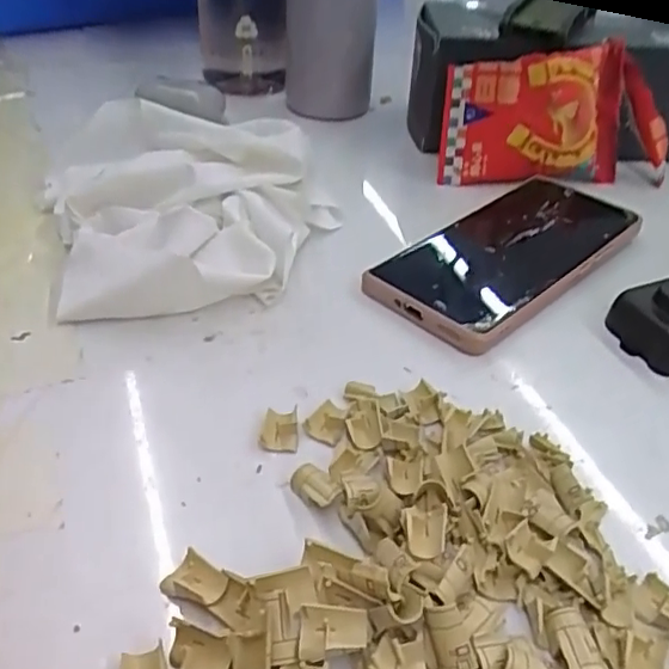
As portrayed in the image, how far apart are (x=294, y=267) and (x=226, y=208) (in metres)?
0.05

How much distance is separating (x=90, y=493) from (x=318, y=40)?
430mm

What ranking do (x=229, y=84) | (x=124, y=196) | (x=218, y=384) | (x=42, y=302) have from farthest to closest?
(x=229, y=84), (x=124, y=196), (x=42, y=302), (x=218, y=384)

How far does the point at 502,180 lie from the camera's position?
439 mm

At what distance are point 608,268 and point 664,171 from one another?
141mm

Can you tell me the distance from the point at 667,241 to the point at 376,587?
31.6 centimetres

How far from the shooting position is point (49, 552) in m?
0.23

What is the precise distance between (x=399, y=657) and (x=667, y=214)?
0.36 meters

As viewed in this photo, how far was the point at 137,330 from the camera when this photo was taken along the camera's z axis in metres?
0.32

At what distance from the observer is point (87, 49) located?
2.100 ft

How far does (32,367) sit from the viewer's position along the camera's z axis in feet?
0.97

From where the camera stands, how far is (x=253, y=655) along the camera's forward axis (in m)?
0.20

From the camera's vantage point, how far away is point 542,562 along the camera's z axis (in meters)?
0.22

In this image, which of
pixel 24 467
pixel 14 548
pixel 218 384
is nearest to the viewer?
pixel 14 548

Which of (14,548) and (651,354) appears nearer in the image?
(14,548)

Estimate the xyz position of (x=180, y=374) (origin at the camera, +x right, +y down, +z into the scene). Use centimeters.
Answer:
(-6.6, 1.7, 29.4)

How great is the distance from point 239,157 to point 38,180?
0.426ft

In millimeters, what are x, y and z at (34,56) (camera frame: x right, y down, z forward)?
(-277, -256, 631)

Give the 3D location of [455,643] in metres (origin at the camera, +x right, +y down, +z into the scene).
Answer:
(0.035, 0.088, 0.193)

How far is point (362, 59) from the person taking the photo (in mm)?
496

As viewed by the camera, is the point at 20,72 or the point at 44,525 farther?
the point at 20,72

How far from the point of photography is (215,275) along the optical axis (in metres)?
0.32

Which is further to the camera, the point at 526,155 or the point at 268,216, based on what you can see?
the point at 526,155
